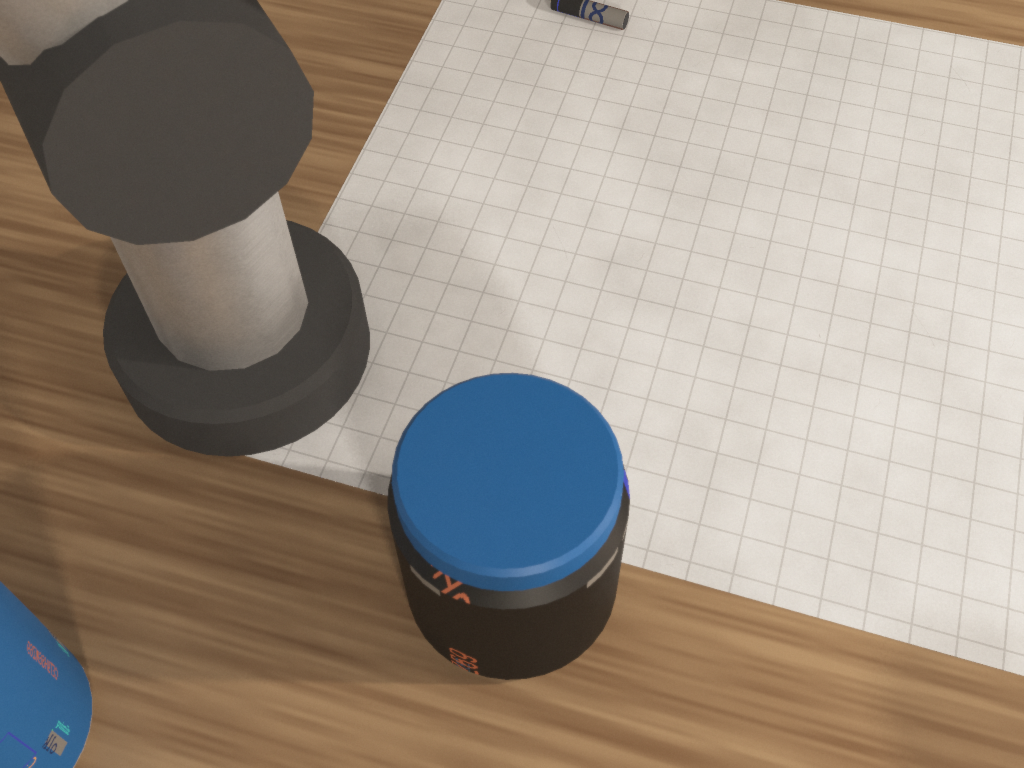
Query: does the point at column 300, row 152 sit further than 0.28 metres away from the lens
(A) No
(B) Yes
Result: B
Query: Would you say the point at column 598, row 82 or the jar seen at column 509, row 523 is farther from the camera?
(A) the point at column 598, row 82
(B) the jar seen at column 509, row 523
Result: A
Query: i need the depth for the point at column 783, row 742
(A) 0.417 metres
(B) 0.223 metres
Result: A
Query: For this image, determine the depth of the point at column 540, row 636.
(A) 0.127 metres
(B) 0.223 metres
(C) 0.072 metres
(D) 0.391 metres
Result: D
